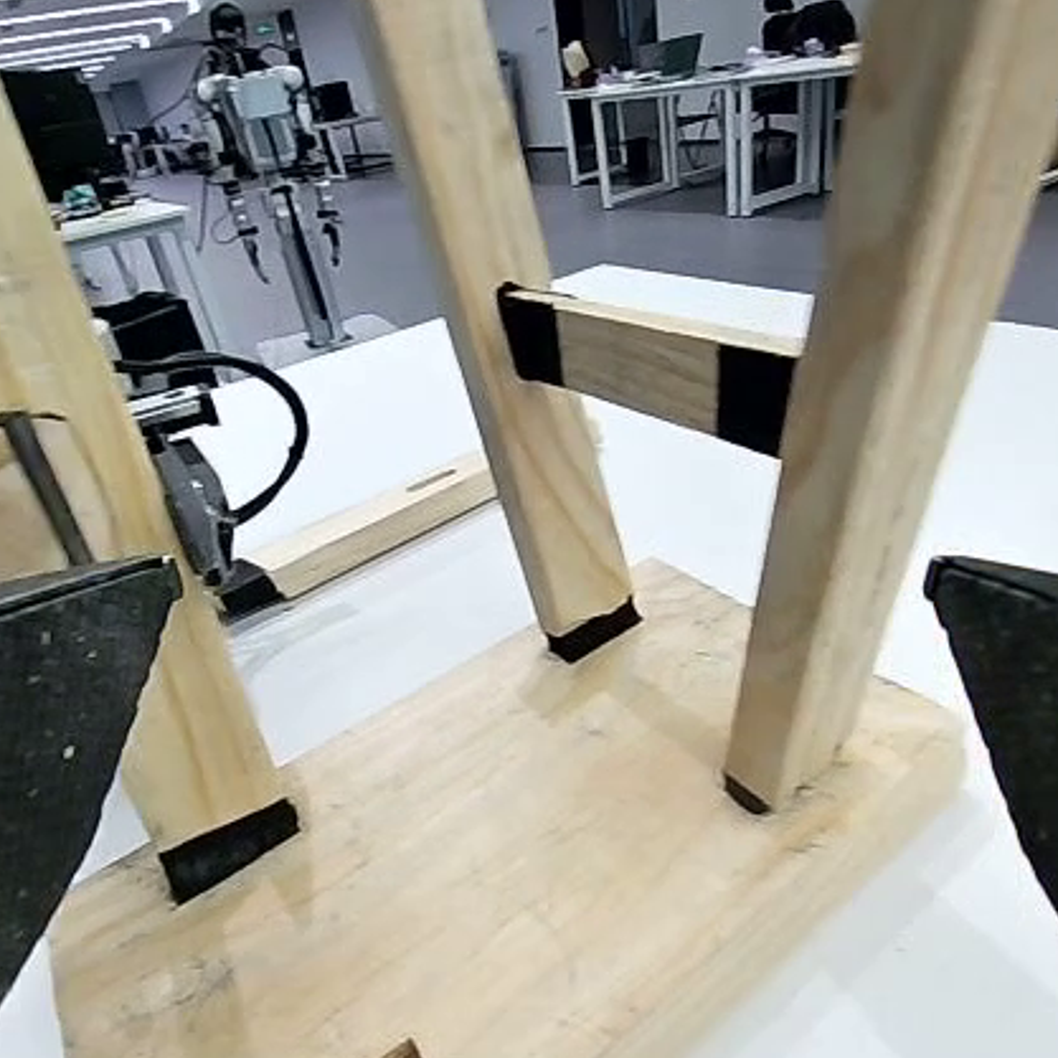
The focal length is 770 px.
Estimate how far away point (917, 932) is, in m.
0.194
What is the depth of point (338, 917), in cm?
20.5
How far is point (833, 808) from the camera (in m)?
0.199
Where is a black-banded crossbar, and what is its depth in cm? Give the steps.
Location: (716, 381)
Opposite edges: (631, 407), (652, 313)
Size in the image = √((652 − 631)² + (407 − 313)²) = 96 px
Physical size ≈ 2.4 cm
Distance = focal length × physical size / size in the image = 770 × 2.4 / 96 = 19.2 cm
